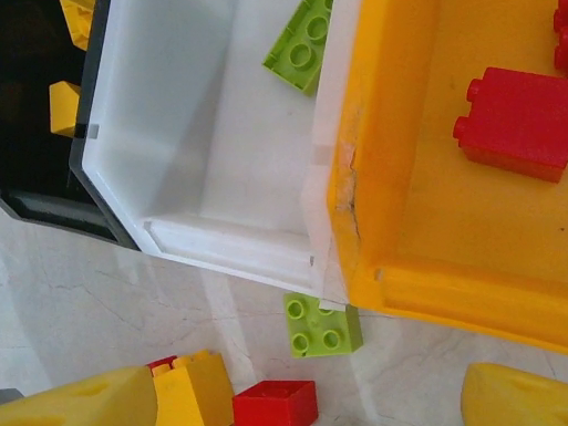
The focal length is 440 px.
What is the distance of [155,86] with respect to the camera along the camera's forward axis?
219 mm

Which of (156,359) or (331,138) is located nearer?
(331,138)

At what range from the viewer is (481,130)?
165mm

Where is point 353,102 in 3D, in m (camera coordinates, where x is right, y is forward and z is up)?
(0.023, 0.143, 0.036)

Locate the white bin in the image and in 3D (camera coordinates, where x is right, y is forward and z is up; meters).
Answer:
[205,234], at (-0.037, 0.209, -0.010)

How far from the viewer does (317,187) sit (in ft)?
0.485

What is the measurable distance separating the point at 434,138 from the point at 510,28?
5.9 centimetres

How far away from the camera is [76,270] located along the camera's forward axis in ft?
1.024

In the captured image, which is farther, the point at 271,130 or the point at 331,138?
the point at 271,130

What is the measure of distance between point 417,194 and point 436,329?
0.211 feet

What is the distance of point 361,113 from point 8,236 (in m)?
0.325

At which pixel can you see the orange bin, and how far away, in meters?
(484, 289), 0.151 meters

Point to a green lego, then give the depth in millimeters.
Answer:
(322, 325), 206 millimeters

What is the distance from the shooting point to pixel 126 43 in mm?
201

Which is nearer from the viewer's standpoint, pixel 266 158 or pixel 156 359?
pixel 266 158

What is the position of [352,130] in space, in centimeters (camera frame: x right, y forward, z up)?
(2.2, 14.2, 2.7)

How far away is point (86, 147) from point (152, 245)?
59mm

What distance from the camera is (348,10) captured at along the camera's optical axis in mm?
148

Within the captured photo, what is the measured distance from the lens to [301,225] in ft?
0.764

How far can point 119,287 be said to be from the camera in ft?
0.960
